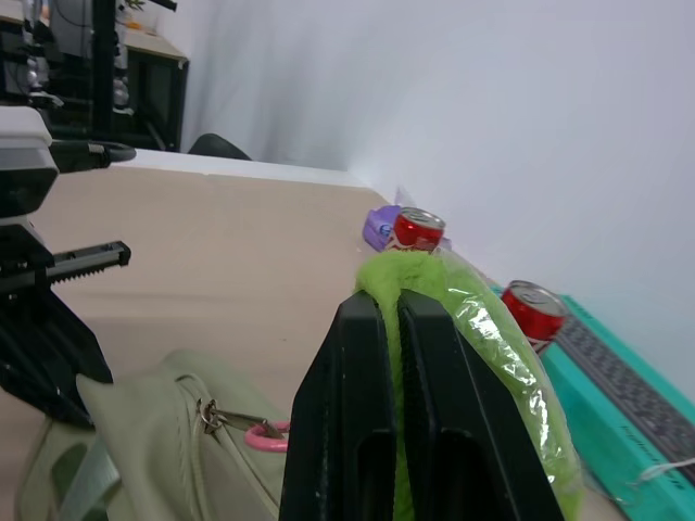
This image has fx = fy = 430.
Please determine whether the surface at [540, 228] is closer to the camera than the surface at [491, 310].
nope

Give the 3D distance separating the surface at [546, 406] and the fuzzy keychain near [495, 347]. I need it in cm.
1.5

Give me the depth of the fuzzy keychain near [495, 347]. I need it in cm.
9.3

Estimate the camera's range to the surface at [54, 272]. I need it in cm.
20.3

